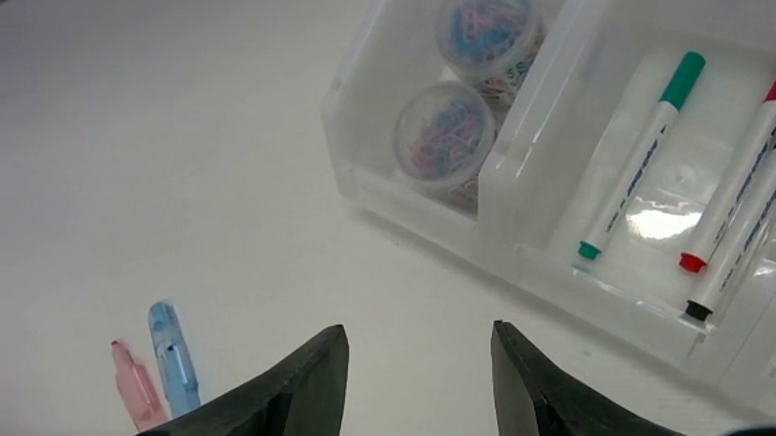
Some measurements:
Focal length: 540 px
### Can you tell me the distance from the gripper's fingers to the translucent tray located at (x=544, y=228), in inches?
6.2 in.

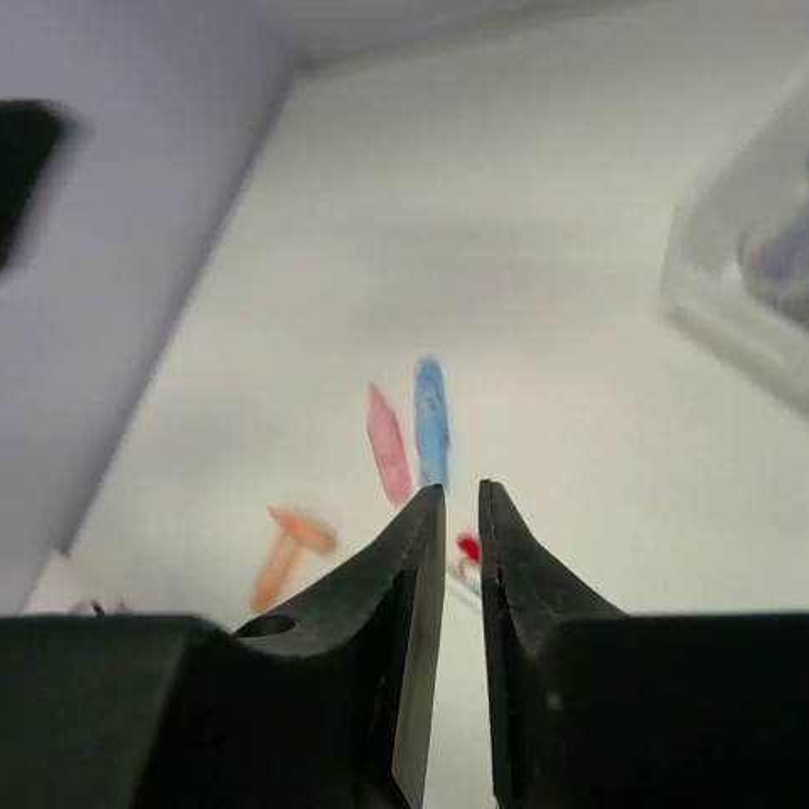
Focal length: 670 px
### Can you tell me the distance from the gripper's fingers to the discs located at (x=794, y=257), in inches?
12.0 in.

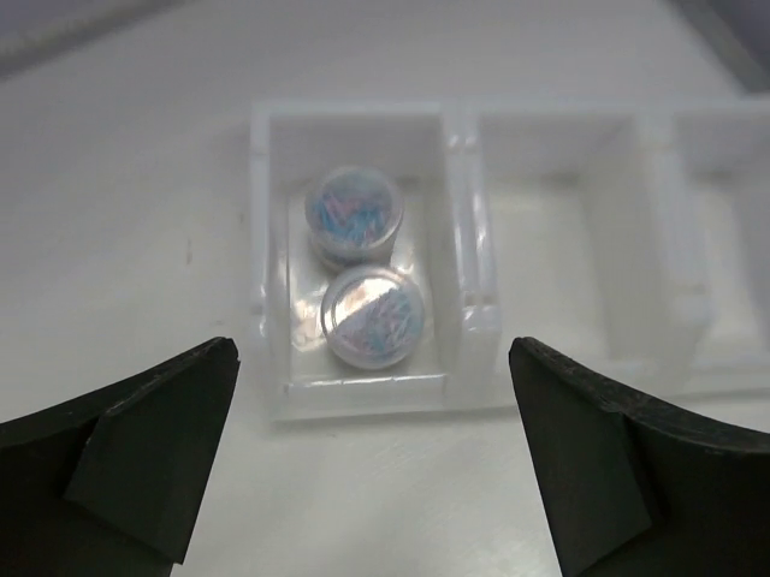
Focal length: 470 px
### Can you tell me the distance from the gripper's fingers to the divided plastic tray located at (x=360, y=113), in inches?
6.2 in.

